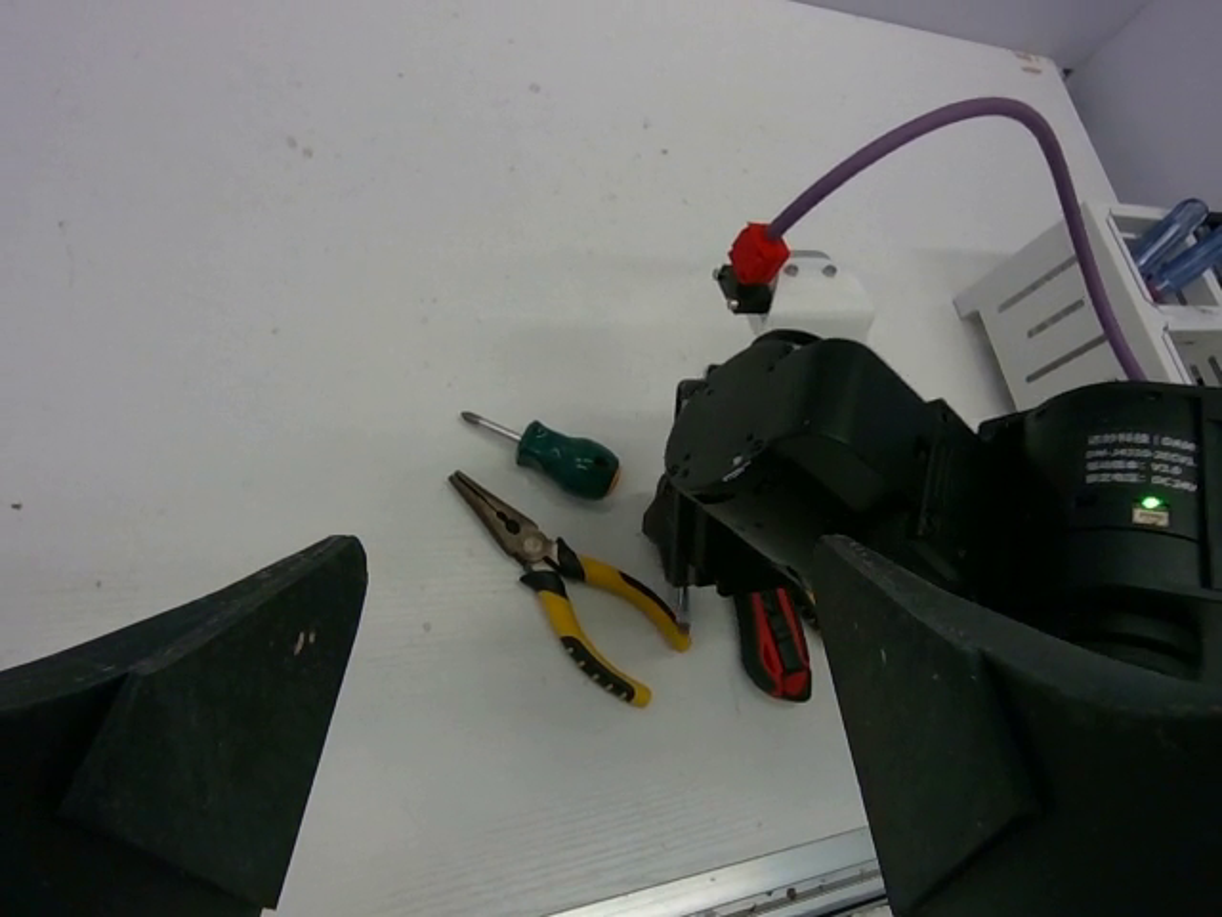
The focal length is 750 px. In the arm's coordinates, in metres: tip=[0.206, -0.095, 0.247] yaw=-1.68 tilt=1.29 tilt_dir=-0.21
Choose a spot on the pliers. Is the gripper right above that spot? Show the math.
Pliers: pixel (548, 562)
Spot straight below the gripper: (445, 685)
Offset right in the image ≈ 0.051 m
Offset up in the image ≈ 0.067 m
Image right, in the arm's axes = (cos(yaw), sin(yaw)) = (cos(-1.68), sin(-1.68)) = (-0.109, -0.994)
Image up, in the arm's axes = (-sin(yaw), cos(yaw)) = (0.994, -0.109)
Move = offset right · image right + offset up · image up = 0.051 · (-0.109, -0.994) + 0.067 · (0.994, -0.109) = (0.061, -0.058) m
Target = tip + move = (0.206, -0.095) + (0.061, -0.058) = (0.267, -0.153) m
Distance to move = √(0.061² + (-0.058)²) = 0.084 m
Lined up (within 0.02 m)? 0.084 ≥ 0.02, so no
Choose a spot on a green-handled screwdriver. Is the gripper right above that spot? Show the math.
Green-handled screwdriver: pixel (583, 467)
Spot straight below the gripper: (445, 685)
Offset right in the image ≈ 0.064 m
Offset up in the image ≈ 0.118 m
Image right, in the arm's axes = (cos(yaw), sin(yaw)) = (cos(-1.68), sin(-1.68)) = (-0.109, -0.994)
Image up, in the arm's axes = (-sin(yaw), cos(yaw)) = (0.994, -0.109)
Move = offset right · image right + offset up · image up = 0.064 · (-0.109, -0.994) + 0.118 · (0.994, -0.109) = (0.110, -0.076) m
Target = tip + move = (0.206, -0.095) + (0.110, -0.076) = (0.316, -0.171) m
Distance to move = √(0.110² + (-0.076)²) = 0.134 m
Lined up (within 0.02 m)? 0.134 ≥ 0.02, so no
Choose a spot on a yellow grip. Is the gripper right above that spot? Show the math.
Yellow grip: pixel (558, 606)
Spot straight below the gripper: (445, 685)
Offset right in the image ≈ 0.056 m
Offset up in the image ≈ 0.042 m
Image right, in the arm's axes = (cos(yaw), sin(yaw)) = (cos(-1.68), sin(-1.68)) = (-0.109, -0.994)
Image up, in the arm's axes = (-sin(yaw), cos(yaw)) = (0.994, -0.109)
Move = offset right · image right + offset up · image up = 0.056 · (-0.109, -0.994) + 0.042 · (0.994, -0.109) = (0.036, -0.060) m
Target = tip + move = (0.206, -0.095) + (0.036, -0.060) = (0.242, -0.155) m
Distance to move = √(0.036² + (-0.060)²) = 0.070 m
Lined up (within 0.02 m)? 0.070 ≥ 0.02, so no
